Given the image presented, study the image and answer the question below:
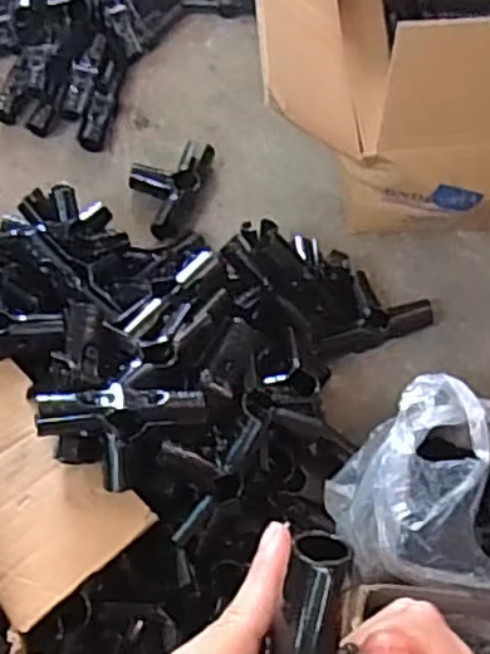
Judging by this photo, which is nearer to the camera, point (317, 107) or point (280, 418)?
point (280, 418)

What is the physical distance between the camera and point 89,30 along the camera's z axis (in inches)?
40.97

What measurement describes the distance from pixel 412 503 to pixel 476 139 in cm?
40.7

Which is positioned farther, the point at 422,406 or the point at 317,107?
the point at 317,107

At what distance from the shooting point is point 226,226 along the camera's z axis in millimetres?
960

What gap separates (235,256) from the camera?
845 millimetres

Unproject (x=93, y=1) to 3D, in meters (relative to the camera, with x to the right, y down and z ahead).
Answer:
(-0.195, -0.416, 1.050)

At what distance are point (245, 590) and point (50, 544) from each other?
368 mm

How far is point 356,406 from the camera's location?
0.84 metres

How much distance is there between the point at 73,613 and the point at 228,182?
1.871ft

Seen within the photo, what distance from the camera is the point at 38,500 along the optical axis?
626 millimetres

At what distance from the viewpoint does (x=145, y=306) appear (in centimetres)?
73.1

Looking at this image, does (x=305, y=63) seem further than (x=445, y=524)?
Yes

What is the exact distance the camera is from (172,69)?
109.2 centimetres

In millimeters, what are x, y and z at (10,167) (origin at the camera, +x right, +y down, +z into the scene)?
(-287, -194, 980)

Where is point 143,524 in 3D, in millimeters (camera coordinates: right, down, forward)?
(-81, 158, 624)

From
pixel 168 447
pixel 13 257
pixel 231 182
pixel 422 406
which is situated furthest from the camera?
pixel 231 182

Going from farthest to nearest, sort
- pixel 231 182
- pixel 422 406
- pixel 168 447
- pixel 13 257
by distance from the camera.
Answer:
pixel 231 182 → pixel 13 257 → pixel 422 406 → pixel 168 447

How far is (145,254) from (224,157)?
0.22 m

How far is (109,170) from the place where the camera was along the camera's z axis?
984 millimetres

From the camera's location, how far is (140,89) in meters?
1.06

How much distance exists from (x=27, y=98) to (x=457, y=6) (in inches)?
21.81

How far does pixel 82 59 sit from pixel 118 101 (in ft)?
0.22
